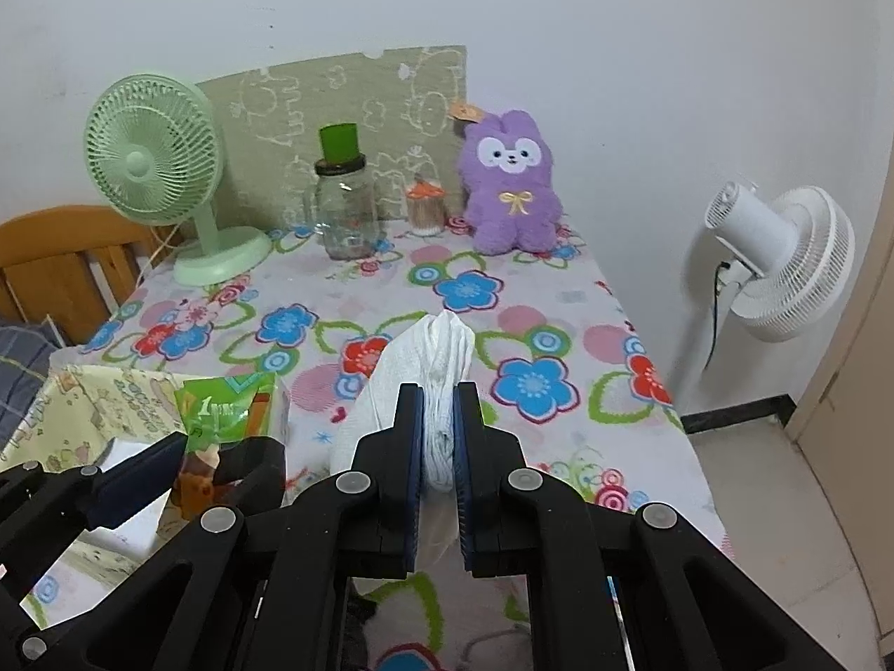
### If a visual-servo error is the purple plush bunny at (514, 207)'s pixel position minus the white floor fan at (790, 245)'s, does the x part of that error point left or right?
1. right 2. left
2.

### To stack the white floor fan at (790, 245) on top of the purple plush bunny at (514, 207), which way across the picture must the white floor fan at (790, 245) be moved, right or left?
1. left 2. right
1.

